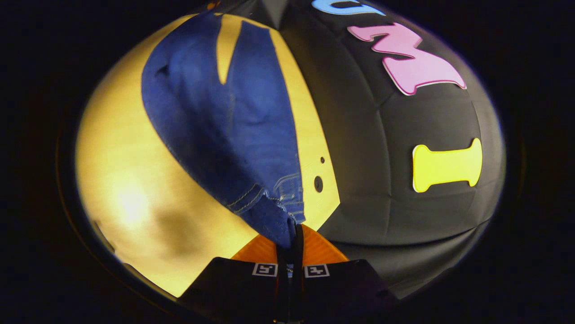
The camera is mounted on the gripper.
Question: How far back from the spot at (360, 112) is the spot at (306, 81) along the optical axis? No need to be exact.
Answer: Roughly 6 centimeters

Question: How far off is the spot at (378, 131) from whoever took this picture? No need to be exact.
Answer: Roughly 33 centimeters

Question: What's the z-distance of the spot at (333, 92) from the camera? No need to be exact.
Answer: Roughly 37 centimeters

